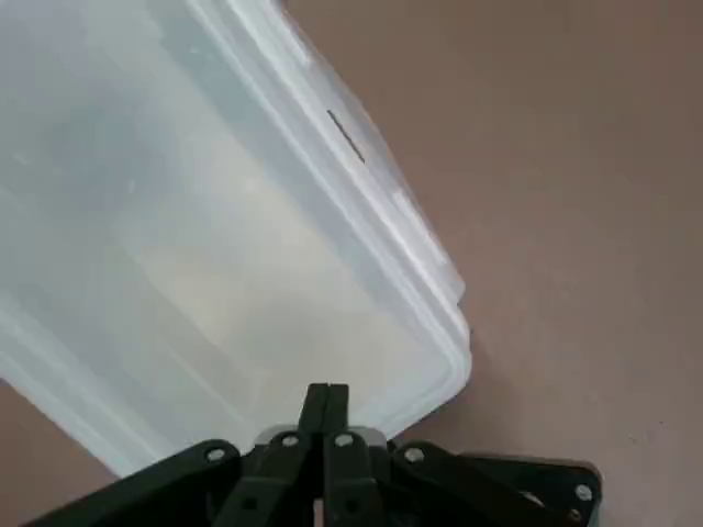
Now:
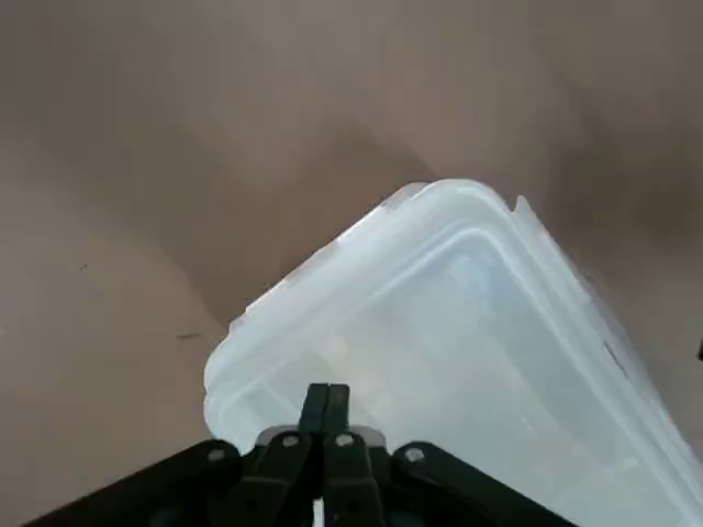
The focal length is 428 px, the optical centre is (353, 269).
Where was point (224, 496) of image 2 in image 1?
on the gripper
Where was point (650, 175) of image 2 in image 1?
[451, 24]
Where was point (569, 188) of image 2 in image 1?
[368, 34]
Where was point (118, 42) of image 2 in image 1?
out of view
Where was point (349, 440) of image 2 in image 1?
on the gripper
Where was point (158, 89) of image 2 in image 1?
out of view
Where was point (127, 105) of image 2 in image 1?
out of view
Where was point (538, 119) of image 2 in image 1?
out of view
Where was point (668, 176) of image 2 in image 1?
[469, 27]
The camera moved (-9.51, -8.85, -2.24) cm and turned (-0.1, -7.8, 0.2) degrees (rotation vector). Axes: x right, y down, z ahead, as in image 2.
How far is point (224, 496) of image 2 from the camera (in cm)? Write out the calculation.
Same point in image 1: it moves with the camera, so can't triangulate
Depth ≈ 8.0 cm
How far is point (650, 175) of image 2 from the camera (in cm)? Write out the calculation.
Same point in image 1: (451, 24)
Lens distortion: small
With the camera's turn undone = (451, 24) rotated by (0.1, 7.8, -0.2) degrees = (514, 12)
Parallax in y = 12 - 175 = -163 px
Pixels from centre = 12 - 269 = -257 px
Depth = (focal length * move down - pixels from centre * move ahead) / parallax = (428 * (-8.85) - (-257) * (-2.24)) / (-163) = (-3787.8 - 575.68) / (-163) = -4363.48 / (-163) = 26.8 cm
